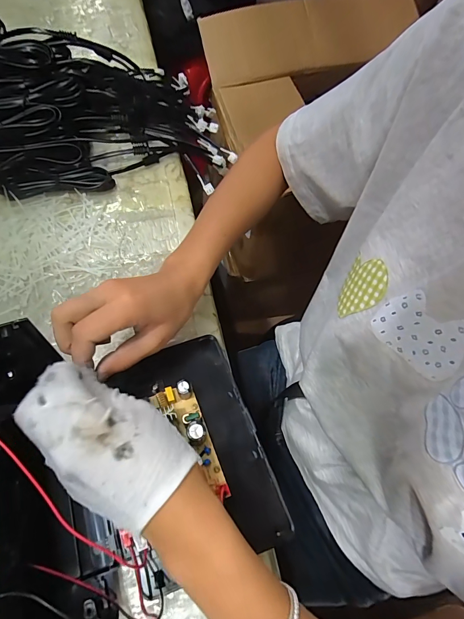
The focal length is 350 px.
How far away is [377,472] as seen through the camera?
1.102 ft

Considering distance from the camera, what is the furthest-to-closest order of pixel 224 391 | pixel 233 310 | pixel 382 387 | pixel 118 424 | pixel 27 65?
1. pixel 233 310
2. pixel 27 65
3. pixel 224 391
4. pixel 382 387
5. pixel 118 424

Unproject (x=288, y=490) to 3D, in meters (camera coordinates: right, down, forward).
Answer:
(0.066, 0.222, 0.427)

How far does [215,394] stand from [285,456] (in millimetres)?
180

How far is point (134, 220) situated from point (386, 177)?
0.947 feet

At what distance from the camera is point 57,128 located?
44.4 cm

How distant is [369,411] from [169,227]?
0.994ft

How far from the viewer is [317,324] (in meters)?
0.407

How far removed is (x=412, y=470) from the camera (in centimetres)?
26.1

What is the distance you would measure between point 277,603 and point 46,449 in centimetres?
15.8

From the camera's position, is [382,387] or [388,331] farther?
[382,387]

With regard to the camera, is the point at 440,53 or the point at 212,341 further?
the point at 212,341

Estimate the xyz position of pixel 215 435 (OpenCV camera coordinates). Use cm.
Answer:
(-1.7, 11.7, 31.7)

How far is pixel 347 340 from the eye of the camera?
0.305 metres

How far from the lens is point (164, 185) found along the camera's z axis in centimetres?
47.5

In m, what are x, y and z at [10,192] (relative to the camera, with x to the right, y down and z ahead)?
(-0.284, -0.149, 0.418)

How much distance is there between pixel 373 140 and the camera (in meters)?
0.298

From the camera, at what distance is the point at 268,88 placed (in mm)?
723

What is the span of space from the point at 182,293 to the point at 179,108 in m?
0.395

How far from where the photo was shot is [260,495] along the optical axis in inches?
11.51

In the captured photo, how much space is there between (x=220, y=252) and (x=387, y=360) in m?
0.174

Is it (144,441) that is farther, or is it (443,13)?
(443,13)

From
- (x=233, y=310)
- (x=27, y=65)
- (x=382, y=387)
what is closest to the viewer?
(x=382, y=387)
